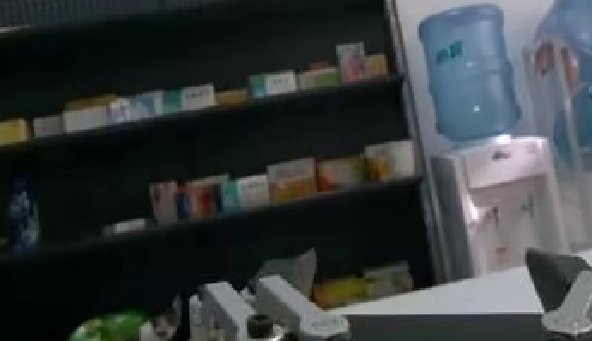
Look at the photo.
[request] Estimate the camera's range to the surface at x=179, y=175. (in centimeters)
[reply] Estimated at 194.8 cm.
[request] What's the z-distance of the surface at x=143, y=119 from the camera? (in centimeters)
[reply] It's roughly 172.8 cm from the lens.
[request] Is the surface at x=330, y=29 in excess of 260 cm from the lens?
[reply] No.
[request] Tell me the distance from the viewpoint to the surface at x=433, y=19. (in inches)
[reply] I'd estimate 63.7 in.
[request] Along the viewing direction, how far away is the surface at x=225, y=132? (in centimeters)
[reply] About 192.5 cm from the camera.
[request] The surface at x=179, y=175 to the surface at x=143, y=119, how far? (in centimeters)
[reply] About 28.2 cm, straight-line.
